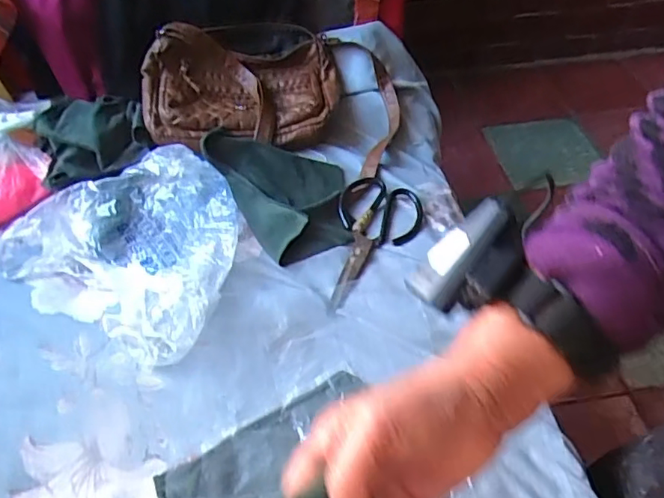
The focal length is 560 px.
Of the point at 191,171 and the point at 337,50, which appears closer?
the point at 191,171

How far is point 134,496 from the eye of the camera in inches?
21.78

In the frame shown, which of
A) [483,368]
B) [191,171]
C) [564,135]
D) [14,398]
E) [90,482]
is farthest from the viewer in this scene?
[564,135]

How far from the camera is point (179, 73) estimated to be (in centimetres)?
87.0

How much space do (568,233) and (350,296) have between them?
1.355 ft

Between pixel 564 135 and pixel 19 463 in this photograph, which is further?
pixel 564 135

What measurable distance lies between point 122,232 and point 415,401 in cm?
57.3

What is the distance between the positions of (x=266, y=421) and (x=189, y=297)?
0.176 meters

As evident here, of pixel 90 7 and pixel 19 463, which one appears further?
pixel 90 7

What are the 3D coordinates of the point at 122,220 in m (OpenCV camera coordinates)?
(-0.280, -0.038, 0.744)

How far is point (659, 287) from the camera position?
0.957 ft

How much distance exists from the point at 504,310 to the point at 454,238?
4.9 centimetres

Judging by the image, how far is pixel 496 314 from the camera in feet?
0.970

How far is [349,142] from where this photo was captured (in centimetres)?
85.1

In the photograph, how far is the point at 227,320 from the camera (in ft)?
2.193

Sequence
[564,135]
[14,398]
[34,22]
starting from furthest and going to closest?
1. [564,135]
2. [34,22]
3. [14,398]

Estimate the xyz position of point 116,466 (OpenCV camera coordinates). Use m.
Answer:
(-0.220, 0.222, 0.573)

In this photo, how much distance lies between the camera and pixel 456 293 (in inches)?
12.30

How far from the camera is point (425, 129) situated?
0.922 metres

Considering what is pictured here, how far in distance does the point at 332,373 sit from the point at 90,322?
310 millimetres

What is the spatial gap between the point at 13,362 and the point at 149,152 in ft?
1.069

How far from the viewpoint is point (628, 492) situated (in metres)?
0.595

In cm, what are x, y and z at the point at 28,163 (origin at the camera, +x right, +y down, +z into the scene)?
(-45.0, -12.6, 82.0)
